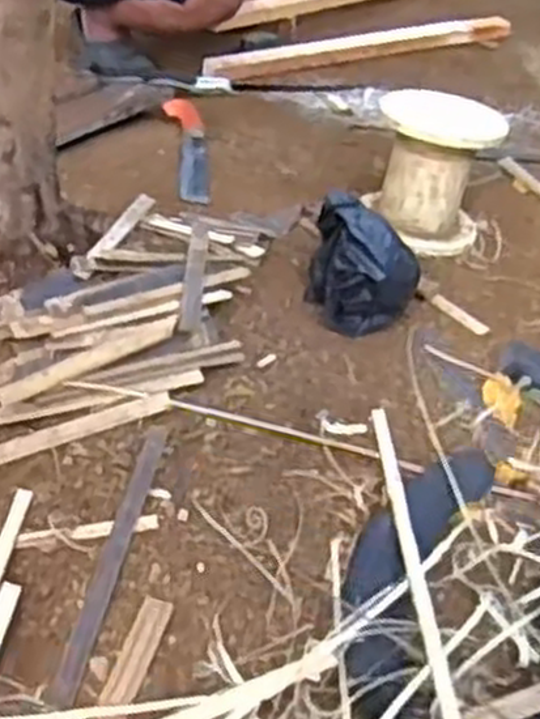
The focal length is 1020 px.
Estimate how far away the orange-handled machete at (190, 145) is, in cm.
178.8
